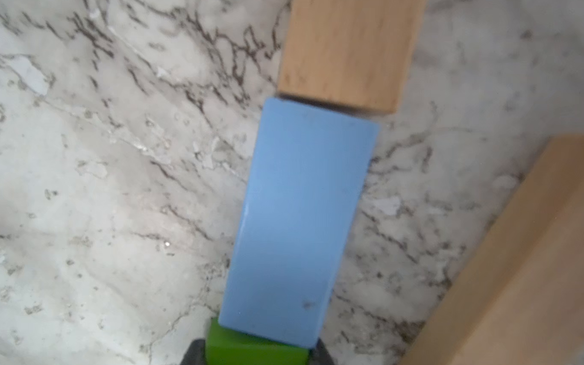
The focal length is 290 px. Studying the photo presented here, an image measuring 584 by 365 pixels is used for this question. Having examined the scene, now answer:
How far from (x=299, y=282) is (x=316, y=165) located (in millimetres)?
30

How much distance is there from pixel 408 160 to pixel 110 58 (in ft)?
0.302

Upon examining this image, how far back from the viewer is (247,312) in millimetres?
78

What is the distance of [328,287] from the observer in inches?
3.13

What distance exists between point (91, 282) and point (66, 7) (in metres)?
0.080

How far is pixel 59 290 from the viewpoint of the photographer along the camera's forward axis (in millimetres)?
88

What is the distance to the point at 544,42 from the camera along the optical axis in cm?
8.9

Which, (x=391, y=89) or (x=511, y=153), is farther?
(x=511, y=153)

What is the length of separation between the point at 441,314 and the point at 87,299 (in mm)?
117

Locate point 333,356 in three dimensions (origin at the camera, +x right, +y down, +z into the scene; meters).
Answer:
(0.013, 0.056, 0.100)

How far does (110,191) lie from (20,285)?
48mm

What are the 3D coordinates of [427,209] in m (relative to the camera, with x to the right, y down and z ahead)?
(0.040, 0.008, 0.094)

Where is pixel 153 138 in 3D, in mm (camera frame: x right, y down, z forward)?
(-43, -13, 83)

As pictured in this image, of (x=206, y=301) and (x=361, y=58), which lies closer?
(x=361, y=58)

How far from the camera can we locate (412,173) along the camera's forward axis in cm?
9.2

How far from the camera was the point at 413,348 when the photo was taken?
3.90 inches

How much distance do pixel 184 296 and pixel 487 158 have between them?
0.102 meters

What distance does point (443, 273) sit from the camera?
0.323 ft

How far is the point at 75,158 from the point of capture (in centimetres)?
8.2

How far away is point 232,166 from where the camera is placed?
8.6 centimetres
